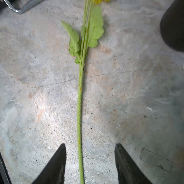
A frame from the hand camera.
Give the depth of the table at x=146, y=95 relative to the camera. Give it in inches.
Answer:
about 8.2 inches
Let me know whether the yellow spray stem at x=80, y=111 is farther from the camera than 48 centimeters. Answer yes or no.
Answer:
no
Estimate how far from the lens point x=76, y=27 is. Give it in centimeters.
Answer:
about 23.3 centimeters
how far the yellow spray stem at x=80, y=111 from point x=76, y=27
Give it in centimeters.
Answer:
about 17.7 centimeters
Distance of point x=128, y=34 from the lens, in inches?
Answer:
about 9.0 inches
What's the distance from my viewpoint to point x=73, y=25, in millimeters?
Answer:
about 234 millimeters
